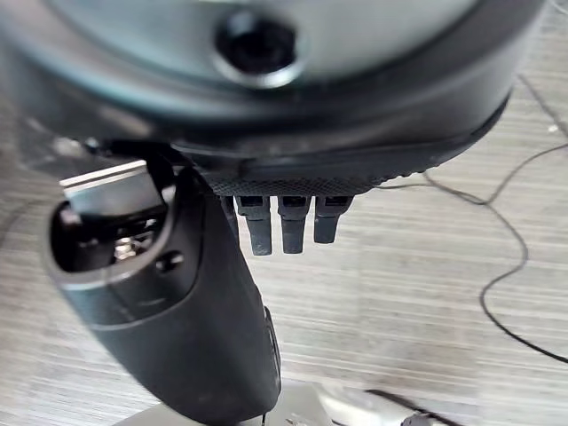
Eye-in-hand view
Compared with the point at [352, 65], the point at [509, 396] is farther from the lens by 47 cm.
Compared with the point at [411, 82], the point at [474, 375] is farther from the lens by 49 cm.
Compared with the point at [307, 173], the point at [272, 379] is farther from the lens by 2 cm.
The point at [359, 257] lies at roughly 63 cm from the camera.
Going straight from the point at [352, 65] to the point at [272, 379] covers 9 cm.
